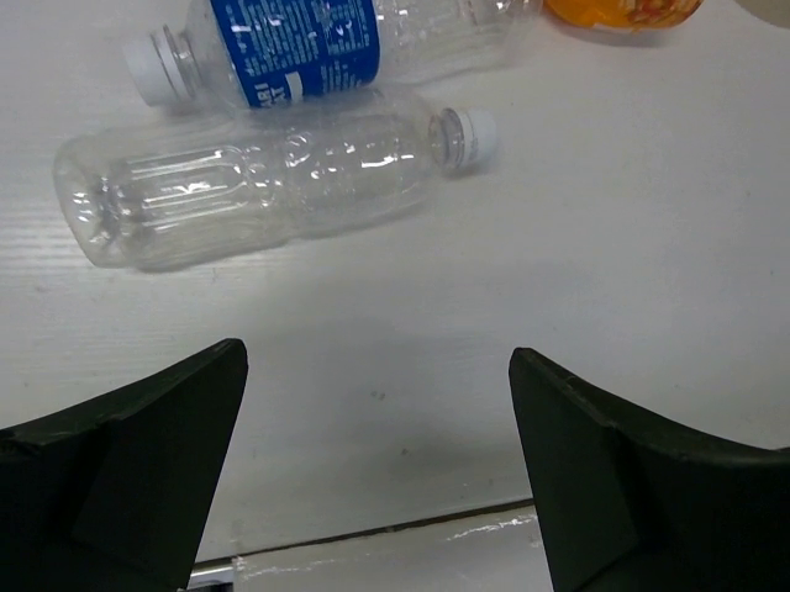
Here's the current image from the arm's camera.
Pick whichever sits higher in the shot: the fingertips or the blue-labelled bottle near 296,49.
The blue-labelled bottle near 296,49

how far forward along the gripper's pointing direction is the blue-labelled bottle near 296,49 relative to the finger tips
5.6 inches

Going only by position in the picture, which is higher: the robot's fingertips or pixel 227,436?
The robot's fingertips

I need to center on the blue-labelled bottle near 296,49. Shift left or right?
Left

